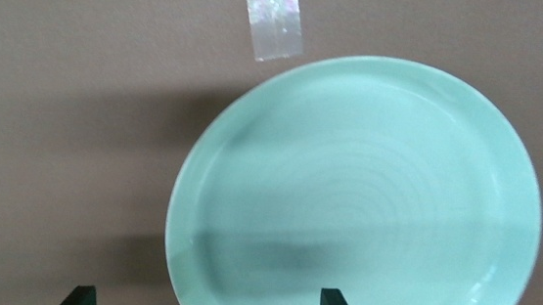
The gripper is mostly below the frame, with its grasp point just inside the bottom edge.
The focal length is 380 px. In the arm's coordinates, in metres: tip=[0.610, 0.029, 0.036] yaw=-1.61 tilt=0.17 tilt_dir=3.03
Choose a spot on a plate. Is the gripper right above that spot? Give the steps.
Plate: at (365, 177)
Spot straight below the gripper: (214, 251)
Error right in the image ≈ 0.080 m
Error up in the image ≈ 0.039 m
Image right, in the arm's axes = (cos(yaw), sin(yaw)) = (cos(-1.61), sin(-1.61)) = (-0.039, -0.999)
Image up, in the arm's axes = (-sin(yaw), cos(yaw)) = (0.999, -0.039)
Move = error right × image right + error up × image up = 0.080 × (-0.039, -0.999) + 0.039 × (0.999, -0.039) = (0.036, -0.081) m
New position = tip + move = (0.610, 0.029) + (0.036, -0.081) = (0.646, -0.052) m
Length of the move = √(0.036² + (-0.081)²) = 0.089 m
Lined up (within 0.02 m)? 0.089 ≥ 0.02, so no
